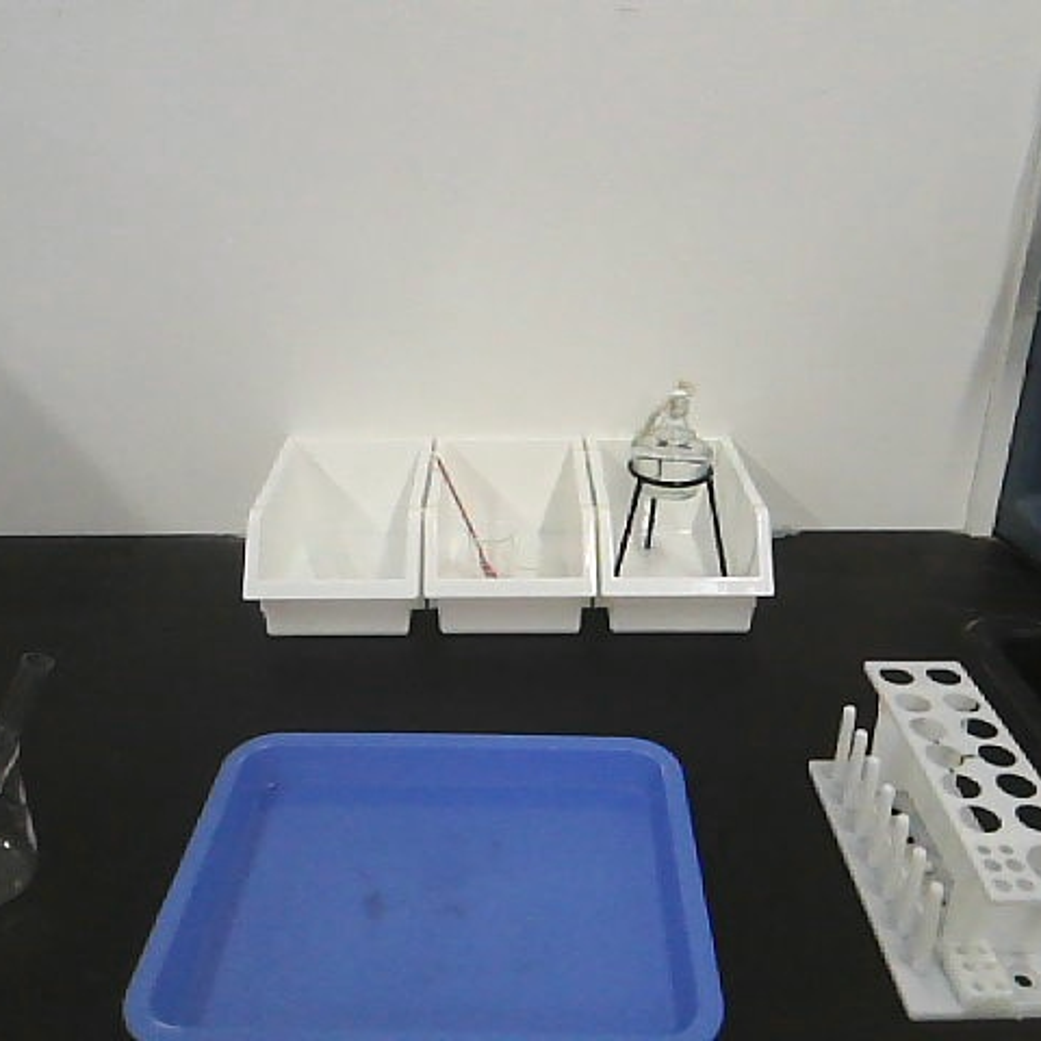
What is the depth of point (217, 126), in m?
1.00
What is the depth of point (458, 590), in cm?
94.7
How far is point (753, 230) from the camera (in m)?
1.04
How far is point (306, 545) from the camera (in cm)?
113.2
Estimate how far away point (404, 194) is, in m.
1.02
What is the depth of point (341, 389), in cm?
110.1
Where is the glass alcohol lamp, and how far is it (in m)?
(671, 460), 1.016 m
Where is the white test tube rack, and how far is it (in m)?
(968, 849), 0.617 m
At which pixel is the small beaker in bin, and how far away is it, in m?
(484, 551), 1.074 m
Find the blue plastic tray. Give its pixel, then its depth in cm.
(311, 864), 72.7 cm
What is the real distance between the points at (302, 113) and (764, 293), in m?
0.48
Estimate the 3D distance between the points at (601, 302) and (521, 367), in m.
0.10
